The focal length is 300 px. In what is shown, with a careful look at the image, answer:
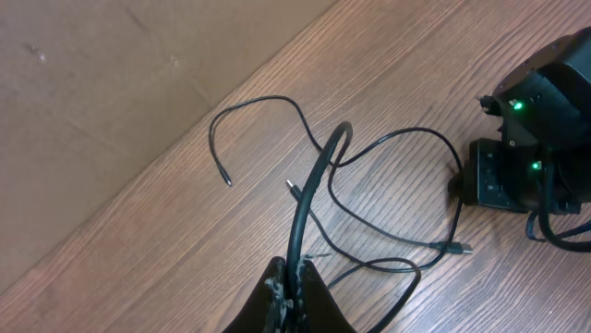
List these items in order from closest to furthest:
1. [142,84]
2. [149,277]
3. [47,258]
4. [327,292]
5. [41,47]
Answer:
[327,292] → [41,47] → [142,84] → [149,277] → [47,258]

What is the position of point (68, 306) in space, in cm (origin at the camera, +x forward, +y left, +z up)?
(43.9, 33.6, -20.6)

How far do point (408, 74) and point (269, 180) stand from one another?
269 mm

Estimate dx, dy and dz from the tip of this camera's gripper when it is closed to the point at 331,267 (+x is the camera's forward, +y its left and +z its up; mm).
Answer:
(295, -47, -97)

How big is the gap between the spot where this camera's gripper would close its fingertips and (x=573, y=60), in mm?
221

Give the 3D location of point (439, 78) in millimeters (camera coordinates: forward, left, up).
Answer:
(451, -216, 134)

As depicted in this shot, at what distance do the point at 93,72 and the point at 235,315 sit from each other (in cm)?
34.4

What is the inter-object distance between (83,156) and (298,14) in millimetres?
391

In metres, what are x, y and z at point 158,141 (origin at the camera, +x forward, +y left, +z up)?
(0.476, 0.220, 0.040)

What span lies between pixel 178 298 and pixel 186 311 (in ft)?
0.07

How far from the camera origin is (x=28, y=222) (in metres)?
0.41

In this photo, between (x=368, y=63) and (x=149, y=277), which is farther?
(x=368, y=63)

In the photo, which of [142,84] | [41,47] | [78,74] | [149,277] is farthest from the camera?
[149,277]

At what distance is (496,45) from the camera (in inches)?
17.76

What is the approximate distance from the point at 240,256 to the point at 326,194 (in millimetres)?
148

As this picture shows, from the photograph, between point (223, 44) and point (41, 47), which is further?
point (223, 44)

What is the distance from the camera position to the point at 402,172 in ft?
1.36

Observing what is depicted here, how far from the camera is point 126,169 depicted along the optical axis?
47.1 cm

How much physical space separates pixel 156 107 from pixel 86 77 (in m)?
0.10

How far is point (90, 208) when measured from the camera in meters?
0.47

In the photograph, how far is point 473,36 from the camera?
46.4cm

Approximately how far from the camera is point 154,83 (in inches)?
15.94

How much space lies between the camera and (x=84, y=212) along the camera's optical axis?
470mm

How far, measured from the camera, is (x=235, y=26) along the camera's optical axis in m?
0.43

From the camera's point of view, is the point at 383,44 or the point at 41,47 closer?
the point at 41,47

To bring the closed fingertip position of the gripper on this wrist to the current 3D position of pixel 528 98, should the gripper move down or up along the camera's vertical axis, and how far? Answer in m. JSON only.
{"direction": "up", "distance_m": 0.083}

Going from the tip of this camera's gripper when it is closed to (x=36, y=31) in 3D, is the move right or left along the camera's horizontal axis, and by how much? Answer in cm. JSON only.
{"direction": "left", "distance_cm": 24.9}
